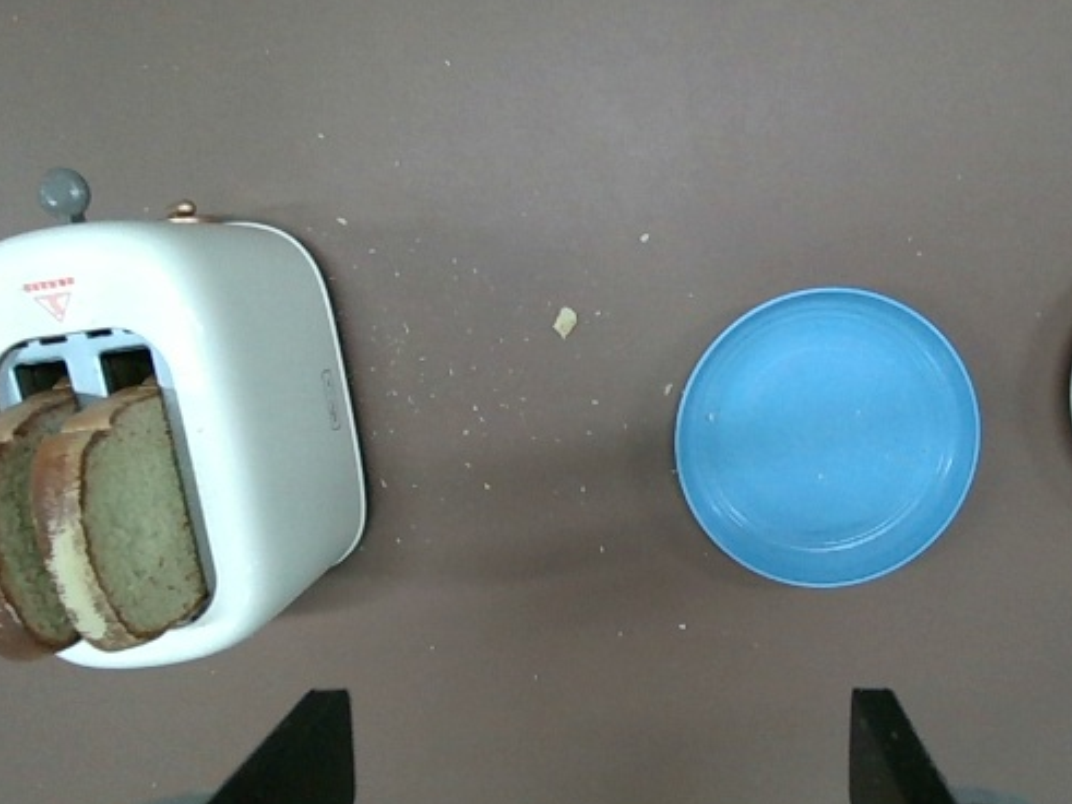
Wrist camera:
the slice at pixel (110, 492) span across: 7 cm
the blue plate at pixel (828, 431) span across: 20 cm
the slice at pixel (110, 492) actual length: 10 cm
the slice at pixel (110, 492) observed depth: 36 cm
3D dist the blue plate at pixel (828, 431) to the slice at pixel (110, 492): 40 cm
